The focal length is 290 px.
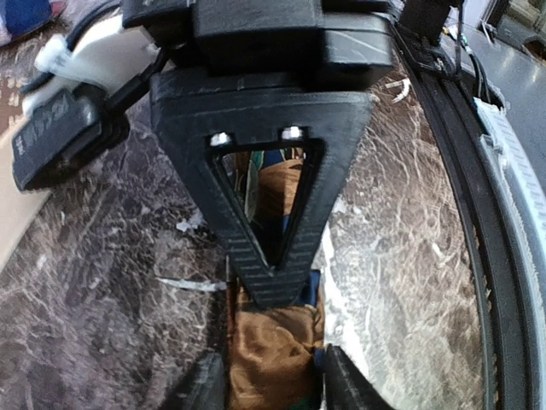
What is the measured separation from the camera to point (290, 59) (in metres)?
0.07

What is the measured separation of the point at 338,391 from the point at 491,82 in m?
0.42

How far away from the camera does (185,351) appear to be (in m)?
0.12

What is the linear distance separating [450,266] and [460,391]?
7.5cm

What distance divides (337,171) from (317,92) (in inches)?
0.98

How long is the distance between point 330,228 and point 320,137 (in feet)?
0.27

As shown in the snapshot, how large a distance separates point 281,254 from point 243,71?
0.06 metres

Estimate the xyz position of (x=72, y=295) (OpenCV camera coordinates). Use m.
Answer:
(-0.101, 0.047, 0.124)

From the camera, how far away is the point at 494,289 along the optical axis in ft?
0.47

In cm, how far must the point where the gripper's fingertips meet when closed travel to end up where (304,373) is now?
1.2

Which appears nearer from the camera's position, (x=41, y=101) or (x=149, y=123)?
(x=41, y=101)

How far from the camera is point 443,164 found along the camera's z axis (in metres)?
0.20

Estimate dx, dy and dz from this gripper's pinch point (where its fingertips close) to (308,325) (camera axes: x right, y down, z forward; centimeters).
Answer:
(1.3, -1.2, 0.5)

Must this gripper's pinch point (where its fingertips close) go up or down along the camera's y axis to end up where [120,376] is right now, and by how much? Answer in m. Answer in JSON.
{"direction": "down", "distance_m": 0.024}

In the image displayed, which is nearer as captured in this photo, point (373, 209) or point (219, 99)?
point (219, 99)

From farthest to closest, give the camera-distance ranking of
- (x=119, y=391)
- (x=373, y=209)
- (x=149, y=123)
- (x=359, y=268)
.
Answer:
(x=149, y=123), (x=373, y=209), (x=359, y=268), (x=119, y=391)

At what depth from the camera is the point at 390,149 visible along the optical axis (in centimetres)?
19.7

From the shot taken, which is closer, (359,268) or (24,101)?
(24,101)

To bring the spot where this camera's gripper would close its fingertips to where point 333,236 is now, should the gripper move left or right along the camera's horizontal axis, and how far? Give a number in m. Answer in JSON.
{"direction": "right", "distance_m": 0.035}

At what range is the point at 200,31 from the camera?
0.05m

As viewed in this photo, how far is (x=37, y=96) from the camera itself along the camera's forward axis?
0.267 feet

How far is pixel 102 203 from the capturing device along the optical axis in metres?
0.15

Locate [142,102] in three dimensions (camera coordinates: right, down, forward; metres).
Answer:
(-0.096, -0.081, 0.204)

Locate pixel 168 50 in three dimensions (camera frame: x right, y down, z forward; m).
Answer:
(-0.027, -0.043, 0.071)

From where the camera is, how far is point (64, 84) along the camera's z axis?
8.4cm

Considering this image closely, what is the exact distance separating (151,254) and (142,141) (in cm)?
8.3

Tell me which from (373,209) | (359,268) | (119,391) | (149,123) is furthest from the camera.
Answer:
(149,123)
